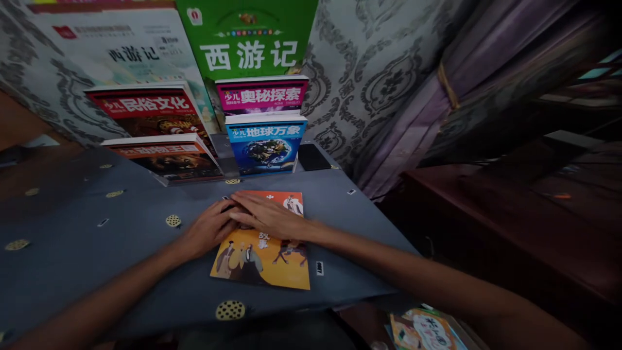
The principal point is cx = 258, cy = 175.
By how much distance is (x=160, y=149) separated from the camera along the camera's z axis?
27.3cm

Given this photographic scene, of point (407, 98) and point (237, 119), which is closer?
point (237, 119)

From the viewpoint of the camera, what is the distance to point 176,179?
0.42 m

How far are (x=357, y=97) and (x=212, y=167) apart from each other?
2.201 feet

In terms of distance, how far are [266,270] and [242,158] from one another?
10.91 inches

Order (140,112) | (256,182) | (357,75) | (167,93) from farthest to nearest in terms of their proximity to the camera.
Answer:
(357,75)
(256,182)
(140,112)
(167,93)

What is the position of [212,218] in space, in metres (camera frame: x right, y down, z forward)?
(-0.081, 0.100, 0.267)

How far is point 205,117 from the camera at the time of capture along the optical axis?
1.089ft

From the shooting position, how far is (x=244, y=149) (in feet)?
1.09

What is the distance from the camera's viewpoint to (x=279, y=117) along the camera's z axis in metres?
0.28

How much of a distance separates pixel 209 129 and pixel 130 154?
16.7cm

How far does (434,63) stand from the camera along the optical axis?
0.54m

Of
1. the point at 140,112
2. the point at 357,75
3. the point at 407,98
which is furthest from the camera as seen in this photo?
the point at 407,98

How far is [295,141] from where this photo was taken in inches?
12.77

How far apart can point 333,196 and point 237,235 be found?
9.48 inches

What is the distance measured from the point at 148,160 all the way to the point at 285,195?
303 millimetres

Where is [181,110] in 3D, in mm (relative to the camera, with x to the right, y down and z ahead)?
(-137, -148, 270)

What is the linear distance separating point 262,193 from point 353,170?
90.0cm

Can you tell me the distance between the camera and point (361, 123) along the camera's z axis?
0.72 meters

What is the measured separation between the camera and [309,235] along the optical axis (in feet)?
0.75

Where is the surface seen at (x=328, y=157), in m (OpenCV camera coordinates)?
(0.223, -0.073, 0.490)

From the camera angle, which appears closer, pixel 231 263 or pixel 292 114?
pixel 231 263

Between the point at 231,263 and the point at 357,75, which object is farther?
the point at 357,75
